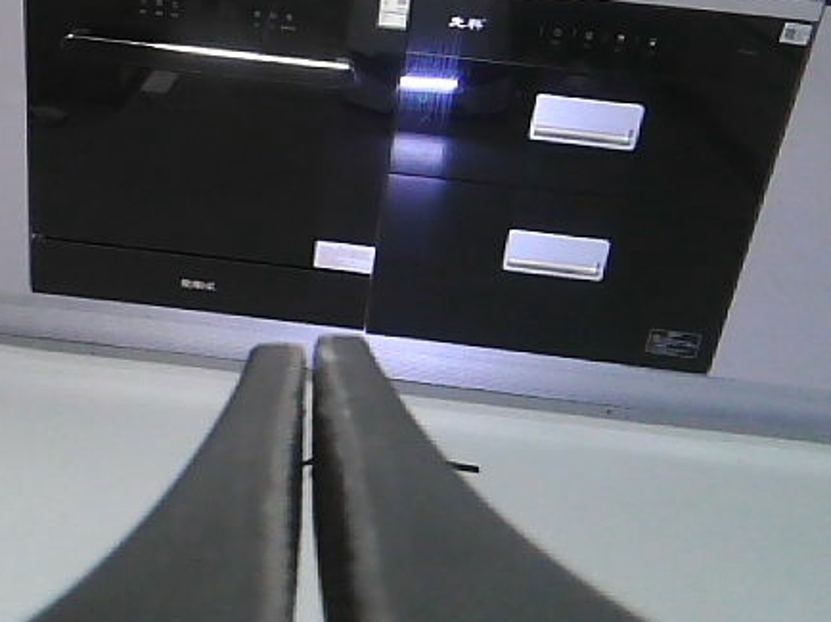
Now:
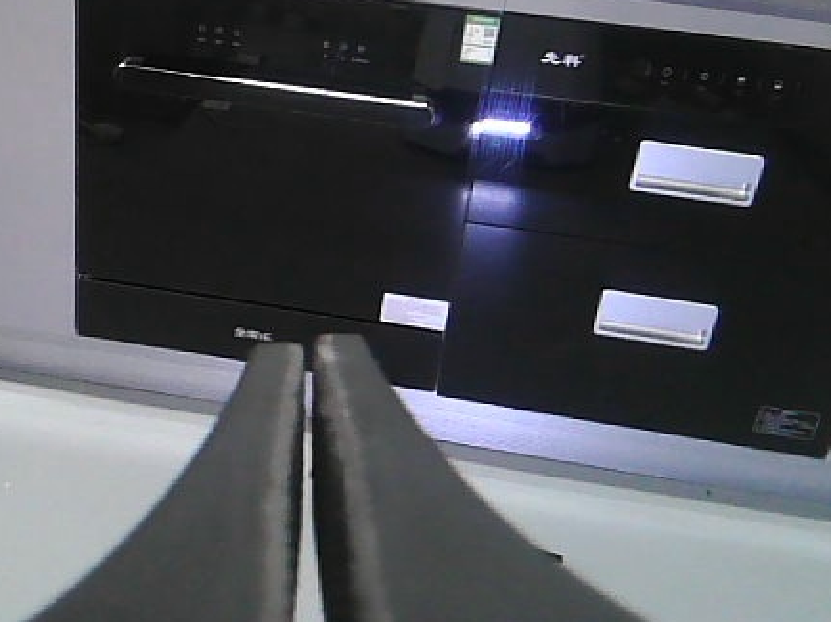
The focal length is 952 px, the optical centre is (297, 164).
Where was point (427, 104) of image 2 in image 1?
[350, 65]
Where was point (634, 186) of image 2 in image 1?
[533, 135]
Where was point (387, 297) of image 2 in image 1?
[319, 245]
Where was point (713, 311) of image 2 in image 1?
[605, 245]
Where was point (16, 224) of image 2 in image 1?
out of view
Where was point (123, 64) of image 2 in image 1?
[71, 34]
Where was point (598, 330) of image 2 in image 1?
[506, 266]
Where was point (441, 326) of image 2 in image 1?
[368, 269]
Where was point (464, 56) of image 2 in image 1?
[381, 22]
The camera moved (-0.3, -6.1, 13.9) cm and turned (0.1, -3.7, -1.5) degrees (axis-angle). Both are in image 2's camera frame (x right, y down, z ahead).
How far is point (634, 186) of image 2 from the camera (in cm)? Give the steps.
In image 1: (533, 135)
Lens distortion: small
Without the rotation = (533, 135) rotated by (-0.1, 3.7, 1.5) degrees = (600, 143)
Shift in y = 143 - 186 = -43 px
Pixels from centre = 143 - 164 = -21 px
Depth = (focal length * move down - pixels from centre * move ahead) / shift = (952 * (-6.1) - (-21) * 13.9) / (-43) = (-5807.2 - (-291.9)) / (-43) = -5515.3 / (-43) = 128.3 cm
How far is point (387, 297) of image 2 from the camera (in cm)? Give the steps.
In image 1: (319, 245)
Lens distortion: small
Without the rotation = (319, 245) rotated by (-0.1, 3.7, 1.5) degrees = (379, 248)
Shift in y = 248 - 297 = -49 px
Pixels from centre = 248 - 164 = 84 px
Depth = (focal length * move down - pixels from centre * move ahead) / shift = (952 * (-6.1) - 84 * 13.9) / (-49) = (-5807.2 - 1167.6) / (-49) = -6974.8 / (-49) = 142.3 cm
